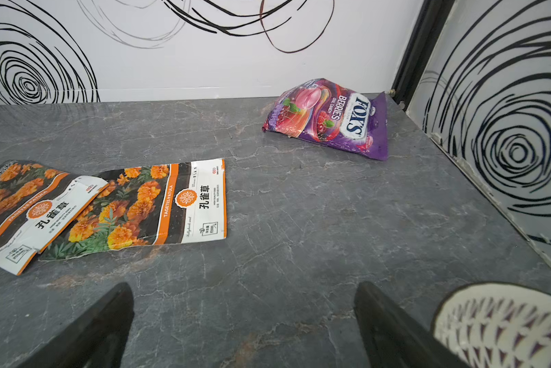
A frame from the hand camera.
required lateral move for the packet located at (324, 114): right
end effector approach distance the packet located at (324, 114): 25.9 cm
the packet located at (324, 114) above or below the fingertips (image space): above
